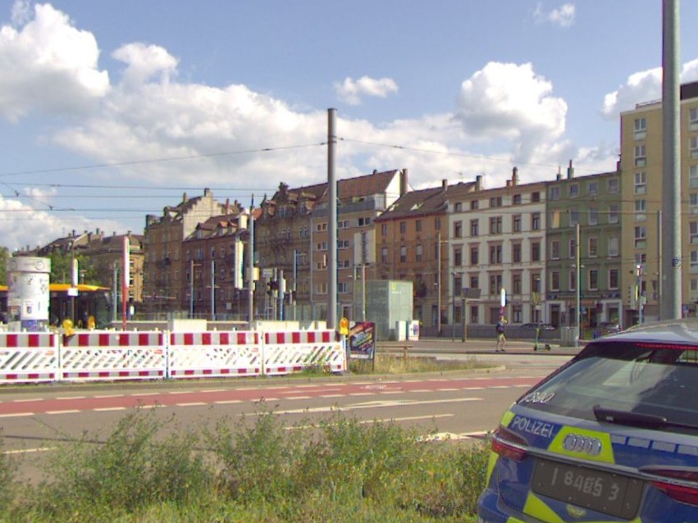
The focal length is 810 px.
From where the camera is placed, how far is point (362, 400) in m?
13.3

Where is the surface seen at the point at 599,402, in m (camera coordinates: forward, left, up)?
(3.55, -1.10, -0.60)

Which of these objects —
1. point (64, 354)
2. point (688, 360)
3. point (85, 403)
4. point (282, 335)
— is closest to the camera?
point (688, 360)

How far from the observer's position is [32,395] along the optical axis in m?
13.6

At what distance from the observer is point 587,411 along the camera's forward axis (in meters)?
3.41

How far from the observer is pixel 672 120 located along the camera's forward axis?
8217mm

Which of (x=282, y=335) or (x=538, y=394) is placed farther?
(x=282, y=335)

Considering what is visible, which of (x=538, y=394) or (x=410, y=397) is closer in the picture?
(x=538, y=394)

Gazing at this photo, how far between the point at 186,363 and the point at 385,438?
1059 centimetres

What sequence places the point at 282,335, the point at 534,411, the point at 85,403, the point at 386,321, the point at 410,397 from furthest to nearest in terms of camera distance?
the point at 386,321 → the point at 282,335 → the point at 410,397 → the point at 85,403 → the point at 534,411

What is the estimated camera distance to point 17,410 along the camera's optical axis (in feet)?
38.1

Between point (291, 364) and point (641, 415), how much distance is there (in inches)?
605

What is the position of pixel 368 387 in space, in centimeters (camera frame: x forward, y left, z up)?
(1523, -37, -231)

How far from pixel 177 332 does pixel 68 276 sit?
19.9m

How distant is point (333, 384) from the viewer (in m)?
15.8

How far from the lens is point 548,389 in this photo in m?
3.78

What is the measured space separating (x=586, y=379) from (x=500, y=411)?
0.43 m

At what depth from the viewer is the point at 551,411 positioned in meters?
3.63

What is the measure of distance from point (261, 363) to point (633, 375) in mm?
13964

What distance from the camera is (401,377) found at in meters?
17.2

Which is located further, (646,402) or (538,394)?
(538,394)

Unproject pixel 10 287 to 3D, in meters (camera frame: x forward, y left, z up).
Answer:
(20.83, 8.77, -0.65)

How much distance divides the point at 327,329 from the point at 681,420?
51.2 feet
